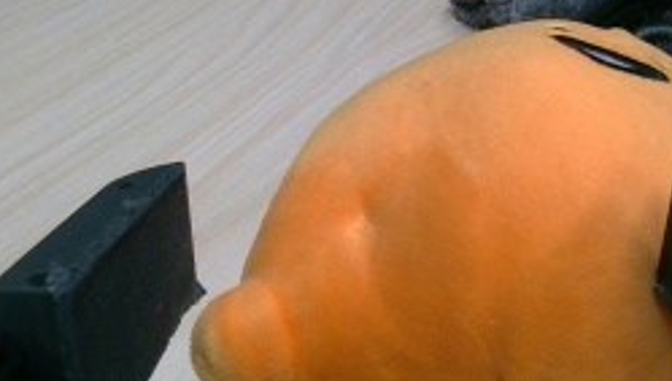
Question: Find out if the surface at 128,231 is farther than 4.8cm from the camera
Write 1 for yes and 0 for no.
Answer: 1

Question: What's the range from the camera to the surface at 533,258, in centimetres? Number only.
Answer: 9.0

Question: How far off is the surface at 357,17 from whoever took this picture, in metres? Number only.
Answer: 0.353

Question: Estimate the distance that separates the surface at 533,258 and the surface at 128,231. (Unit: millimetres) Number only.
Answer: 59

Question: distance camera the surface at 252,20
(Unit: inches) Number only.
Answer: 14.2

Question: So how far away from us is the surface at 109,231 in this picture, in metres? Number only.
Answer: 0.077

